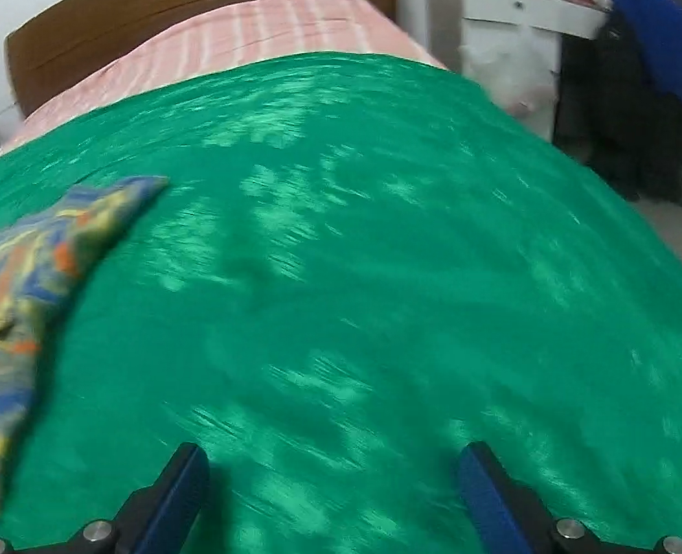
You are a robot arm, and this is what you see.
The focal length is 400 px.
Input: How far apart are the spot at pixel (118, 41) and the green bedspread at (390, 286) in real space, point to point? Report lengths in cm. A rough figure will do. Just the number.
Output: 194
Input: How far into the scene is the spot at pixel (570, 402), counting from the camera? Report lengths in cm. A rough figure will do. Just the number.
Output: 12
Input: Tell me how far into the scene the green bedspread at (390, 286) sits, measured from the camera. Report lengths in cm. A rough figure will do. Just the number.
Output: 19
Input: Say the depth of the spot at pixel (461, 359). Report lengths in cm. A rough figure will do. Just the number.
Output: 15
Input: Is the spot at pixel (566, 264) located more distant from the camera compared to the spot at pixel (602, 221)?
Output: no
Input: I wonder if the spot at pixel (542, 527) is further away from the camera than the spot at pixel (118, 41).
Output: no
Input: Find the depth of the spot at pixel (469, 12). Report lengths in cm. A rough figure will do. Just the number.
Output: 123
